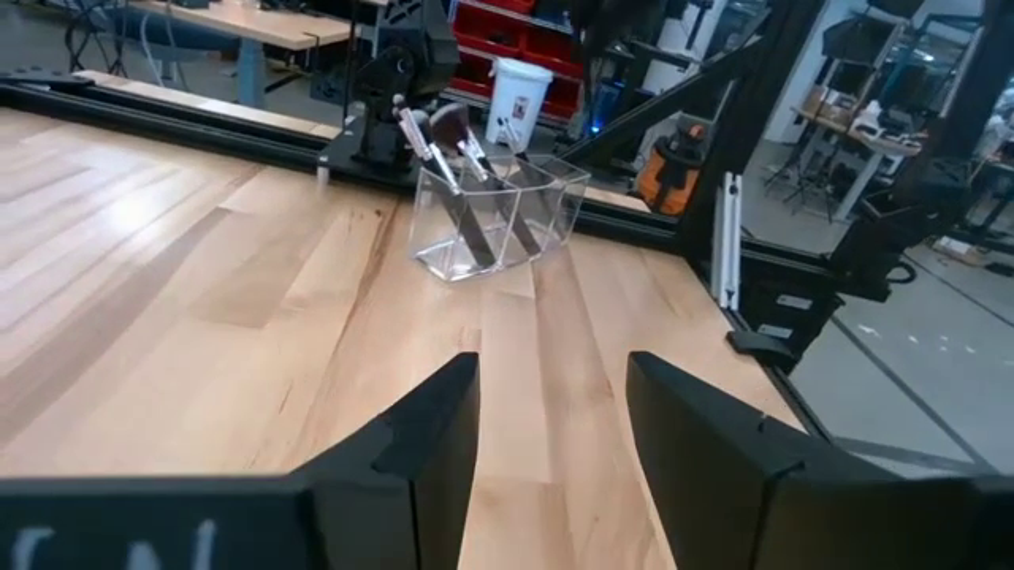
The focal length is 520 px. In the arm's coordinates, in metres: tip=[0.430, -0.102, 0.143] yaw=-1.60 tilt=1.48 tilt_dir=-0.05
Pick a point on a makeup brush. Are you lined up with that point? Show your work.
Makeup brush: pixel (449, 121)
Spot straight below the gripper: below the image
Error right in the image ≈ -0.062 m
Error up in the image ≈ 0.333 m
Image right, in the arm's axes = (cos(yaw), sin(yaw)) = (cos(-1.60), sin(-1.60)) = (-0.029, -1.000)
Image up, in the arm's axes = (-sin(yaw), cos(yaw)) = (1.000, -0.029)
Move = error right · image right + error up · image up = -0.062 · (-0.029, -1.000) + 0.333 · (1.000, -0.029) = (0.335, 0.052) m
New position = tip + move = (0.430, -0.102) + (0.335, 0.052) = (0.765, -0.050) m
Distance to move = √(0.335² + 0.052²) = 0.339 m
Lined up (within 0.02 m)? 0.339 ≥ 0.02, so no
